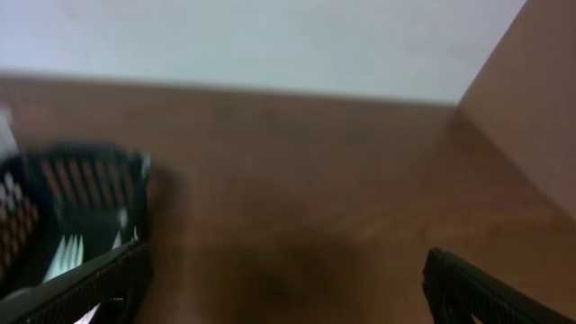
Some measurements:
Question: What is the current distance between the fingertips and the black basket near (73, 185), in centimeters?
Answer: 30.2 cm

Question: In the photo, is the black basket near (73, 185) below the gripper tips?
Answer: no

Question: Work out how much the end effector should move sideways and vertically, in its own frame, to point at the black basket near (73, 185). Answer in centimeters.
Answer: left by 22.2 cm, down by 7.7 cm

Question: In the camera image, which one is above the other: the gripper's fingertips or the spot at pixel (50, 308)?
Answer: the gripper's fingertips

